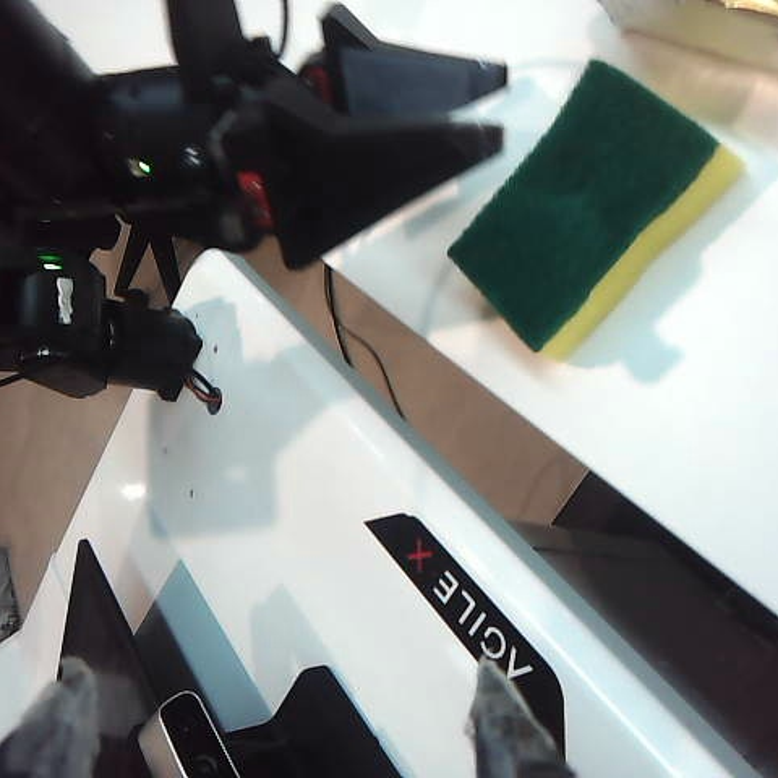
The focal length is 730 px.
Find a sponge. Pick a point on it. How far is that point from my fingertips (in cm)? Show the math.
Where the fingertips would meet: pixel (288, 673), depth ~ 9.6 cm
Sponge: pixel (624, 170), depth ~ 28.5 cm
Ahead = object depth - fingertip depth = 28.5 - 9.6 = 18.9 cm
Right of the fingertips ~ 11.2 cm
Down from the fingertips ~ -12.0 cm
Total distance = sqrt(ahead**2 + right**2 + down**2) = sqrt(18.9**2 + 11.2**2 + (-12.0)**2) = 25.0 cm
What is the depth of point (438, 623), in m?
0.359
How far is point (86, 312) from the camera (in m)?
0.462
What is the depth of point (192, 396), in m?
0.540
